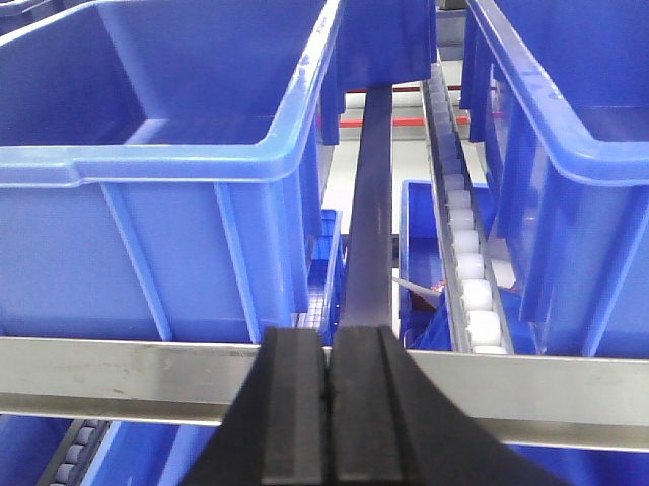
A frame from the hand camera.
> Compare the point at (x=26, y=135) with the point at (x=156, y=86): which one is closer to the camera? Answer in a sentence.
The point at (x=26, y=135) is nearer the lens.
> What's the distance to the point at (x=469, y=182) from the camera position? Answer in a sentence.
The point at (x=469, y=182) sits about 546 mm away.
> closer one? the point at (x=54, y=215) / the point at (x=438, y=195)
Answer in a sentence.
The closer one is the point at (x=54, y=215).
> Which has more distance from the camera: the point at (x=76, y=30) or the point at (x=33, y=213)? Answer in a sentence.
The point at (x=76, y=30) is more distant.
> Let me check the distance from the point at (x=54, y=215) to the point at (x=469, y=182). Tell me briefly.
Around 402 mm.
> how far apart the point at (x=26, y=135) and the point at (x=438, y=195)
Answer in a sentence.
That's roughly 447 mm.
